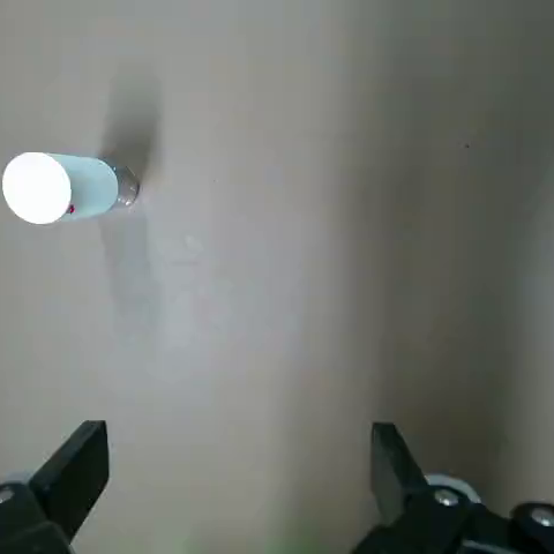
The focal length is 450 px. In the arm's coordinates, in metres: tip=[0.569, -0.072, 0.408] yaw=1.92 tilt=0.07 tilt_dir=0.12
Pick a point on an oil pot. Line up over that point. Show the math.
Oil pot: at (58, 188)
Going straight down, the gripper lands at: (270, 258)
Gap right in the picture ≈ -0.173 m
Gap up in the picture ≈ 0.087 m
Picture right, in the arm's axes = (cos(yaw), sin(yaw)) = (cos(1.92), sin(1.92)) = (-0.342, 0.940)
Picture up, in the arm's axes = (-sin(yaw), cos(yaw)) = (-0.940, -0.342)
Move = gap right * picture right + gap up * picture up = -0.173 * (-0.342, 0.940) + 0.087 * (-0.940, -0.342) = (-0.023, -0.192) m
Target = tip + move = (0.569, -0.072) + (-0.023, -0.192) = (0.546, -0.264) m
Length of the move = sqrt((-0.023)^2 + (-0.192)^2) = 0.193 m
Lined up already (within 0.02 m)? 0.193 >= 0.02, so no
